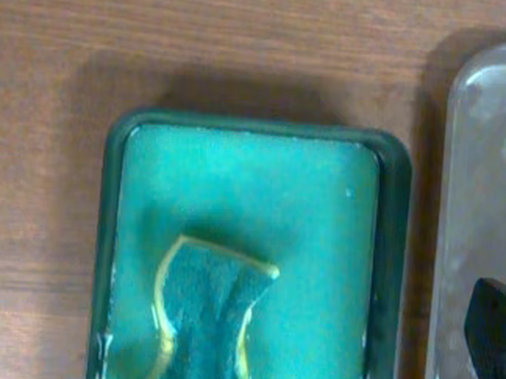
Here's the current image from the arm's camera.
How far to the side of the end effector does the small green tray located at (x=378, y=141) lie in centimetres? Roughly is fine. Return JSON. Use signs: + is right.
=> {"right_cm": 10}
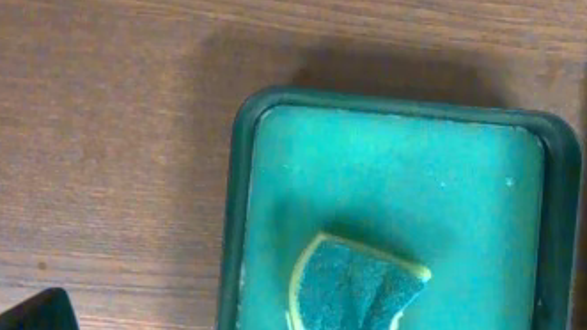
How far to the side of the end effector does the small green tray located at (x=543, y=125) lie in centimetres? Roughly is fine. Return JSON. Use signs: + is right.
=> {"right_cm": 10}
